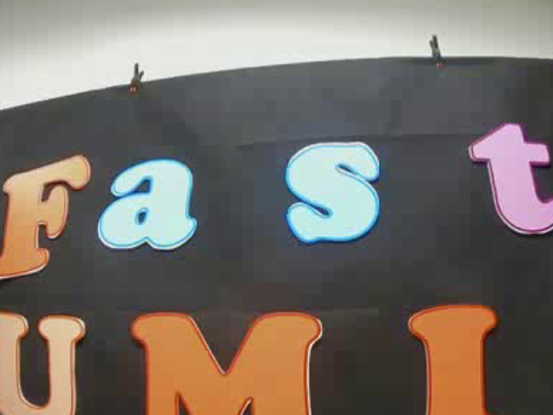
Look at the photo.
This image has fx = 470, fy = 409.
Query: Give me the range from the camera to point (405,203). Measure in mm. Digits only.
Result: 949
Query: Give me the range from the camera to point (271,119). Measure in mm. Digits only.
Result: 1129
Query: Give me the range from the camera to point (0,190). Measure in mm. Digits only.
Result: 1203
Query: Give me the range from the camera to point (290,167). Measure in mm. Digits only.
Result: 1031
